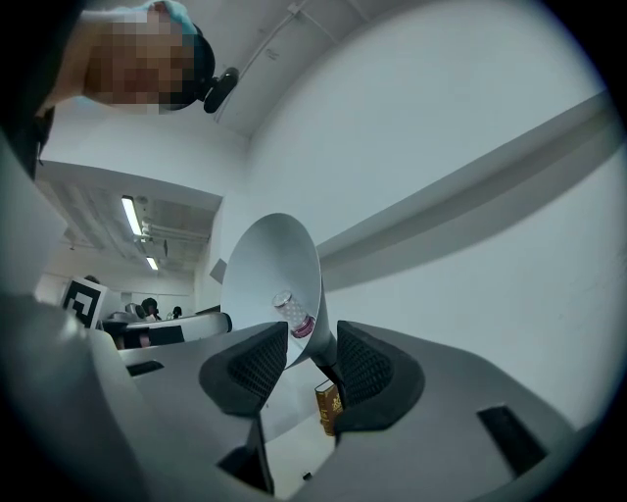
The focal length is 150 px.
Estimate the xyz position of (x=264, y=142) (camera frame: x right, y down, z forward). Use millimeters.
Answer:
(-419, -923, 1079)

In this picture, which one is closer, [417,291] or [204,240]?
[417,291]

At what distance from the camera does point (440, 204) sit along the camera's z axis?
0.38 m

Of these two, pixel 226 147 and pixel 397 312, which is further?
pixel 226 147

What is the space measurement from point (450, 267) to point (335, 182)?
1.505 feet

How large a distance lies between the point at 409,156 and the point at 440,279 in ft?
1.21

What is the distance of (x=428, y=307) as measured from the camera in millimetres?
374

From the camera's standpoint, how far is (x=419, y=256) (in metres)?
0.42

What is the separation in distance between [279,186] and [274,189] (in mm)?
48

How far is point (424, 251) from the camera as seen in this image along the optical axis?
408 mm

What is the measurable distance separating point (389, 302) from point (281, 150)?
3.236ft

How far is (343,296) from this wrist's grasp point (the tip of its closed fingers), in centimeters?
53.0

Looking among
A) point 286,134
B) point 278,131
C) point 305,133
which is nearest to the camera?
point 305,133

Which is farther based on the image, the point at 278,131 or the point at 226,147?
the point at 226,147

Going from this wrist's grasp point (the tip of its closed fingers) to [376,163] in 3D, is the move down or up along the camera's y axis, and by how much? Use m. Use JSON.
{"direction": "up", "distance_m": 0.309}

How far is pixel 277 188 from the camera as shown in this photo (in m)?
0.76

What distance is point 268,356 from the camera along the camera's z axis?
77 millimetres

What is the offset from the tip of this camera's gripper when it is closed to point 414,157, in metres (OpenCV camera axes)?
(0.274, -0.294, 0.197)

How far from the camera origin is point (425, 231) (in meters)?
0.41

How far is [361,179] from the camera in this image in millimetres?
414

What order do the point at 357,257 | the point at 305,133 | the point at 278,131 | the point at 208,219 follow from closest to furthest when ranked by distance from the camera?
the point at 357,257 → the point at 305,133 → the point at 278,131 → the point at 208,219

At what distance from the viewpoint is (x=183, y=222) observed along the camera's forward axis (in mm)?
2538

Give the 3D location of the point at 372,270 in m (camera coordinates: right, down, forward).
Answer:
(0.224, 0.077, 0.526)

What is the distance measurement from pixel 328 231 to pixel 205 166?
1.23 metres

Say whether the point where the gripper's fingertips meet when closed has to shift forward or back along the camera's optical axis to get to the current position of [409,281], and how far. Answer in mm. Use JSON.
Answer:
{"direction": "forward", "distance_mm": 323}

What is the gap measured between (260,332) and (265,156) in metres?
1.23

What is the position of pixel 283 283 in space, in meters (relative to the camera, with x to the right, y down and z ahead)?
(-0.033, 0.039, 0.162)
